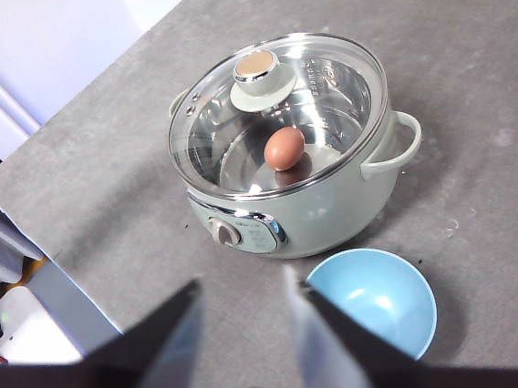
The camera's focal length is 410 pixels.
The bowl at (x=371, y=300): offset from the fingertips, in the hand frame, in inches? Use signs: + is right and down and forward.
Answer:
5, 7, 9
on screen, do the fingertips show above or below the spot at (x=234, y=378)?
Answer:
Above.
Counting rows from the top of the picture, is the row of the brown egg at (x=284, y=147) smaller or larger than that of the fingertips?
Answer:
Smaller.
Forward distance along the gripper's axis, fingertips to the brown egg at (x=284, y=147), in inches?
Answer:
14
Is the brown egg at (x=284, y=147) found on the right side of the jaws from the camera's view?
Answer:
Yep.
